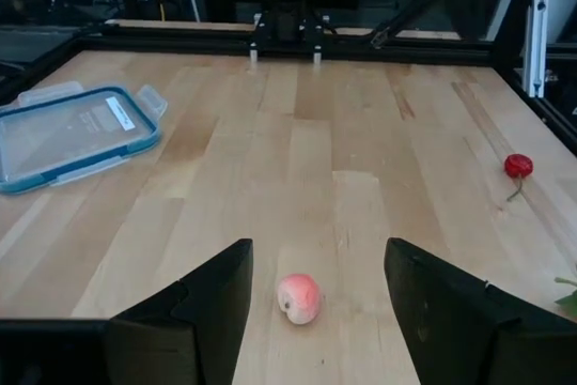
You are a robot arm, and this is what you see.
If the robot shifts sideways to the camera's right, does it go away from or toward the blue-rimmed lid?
away from
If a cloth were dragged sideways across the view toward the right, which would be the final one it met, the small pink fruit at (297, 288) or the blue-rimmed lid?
the small pink fruit
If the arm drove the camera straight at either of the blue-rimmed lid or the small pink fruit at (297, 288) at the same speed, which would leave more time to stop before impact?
the blue-rimmed lid
